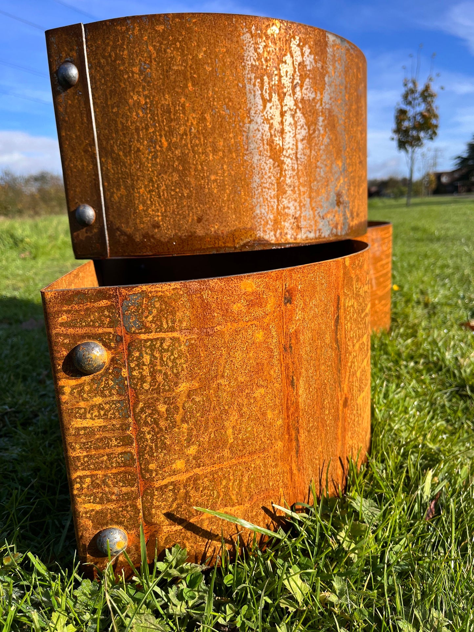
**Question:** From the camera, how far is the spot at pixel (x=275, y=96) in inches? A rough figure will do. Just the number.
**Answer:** 29

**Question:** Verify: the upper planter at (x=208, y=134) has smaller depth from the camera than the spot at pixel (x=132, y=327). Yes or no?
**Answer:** No.

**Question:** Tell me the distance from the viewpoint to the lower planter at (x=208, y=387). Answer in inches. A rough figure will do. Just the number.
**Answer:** 26

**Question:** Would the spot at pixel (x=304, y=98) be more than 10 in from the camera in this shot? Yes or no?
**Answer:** Yes.

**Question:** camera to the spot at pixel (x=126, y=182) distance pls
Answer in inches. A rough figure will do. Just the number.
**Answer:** 29

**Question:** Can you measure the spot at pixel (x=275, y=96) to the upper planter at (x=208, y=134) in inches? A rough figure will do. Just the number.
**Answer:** 4

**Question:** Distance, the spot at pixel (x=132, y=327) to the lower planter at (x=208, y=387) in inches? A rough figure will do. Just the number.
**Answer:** 4

